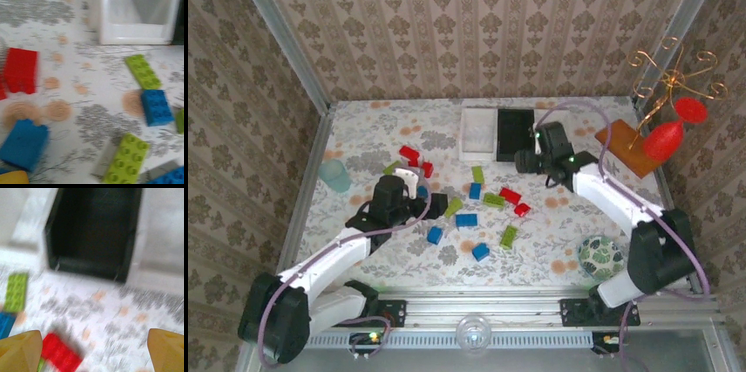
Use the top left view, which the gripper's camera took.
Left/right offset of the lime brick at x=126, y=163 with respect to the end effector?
1.1 centimetres right

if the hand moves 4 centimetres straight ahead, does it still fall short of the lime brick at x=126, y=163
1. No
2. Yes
2

